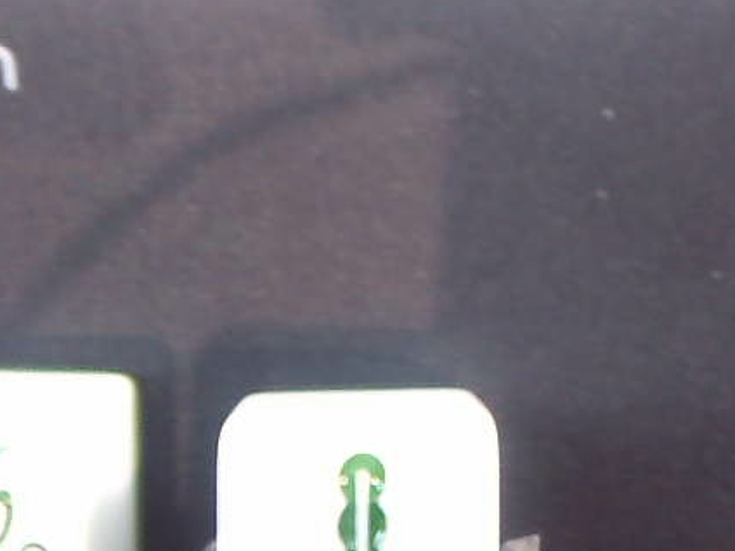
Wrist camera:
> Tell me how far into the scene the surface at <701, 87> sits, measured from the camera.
approx. 10.6 centimeters
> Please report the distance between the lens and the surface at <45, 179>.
approx. 11.9 centimeters
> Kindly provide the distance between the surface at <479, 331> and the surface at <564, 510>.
approx. 3.0 centimeters
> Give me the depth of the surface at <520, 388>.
approx. 11.5 centimeters
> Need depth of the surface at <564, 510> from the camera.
approx. 11.6 centimeters
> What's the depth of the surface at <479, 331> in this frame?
approx. 11.5 centimeters
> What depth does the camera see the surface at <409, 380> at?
approx. 11.7 centimeters
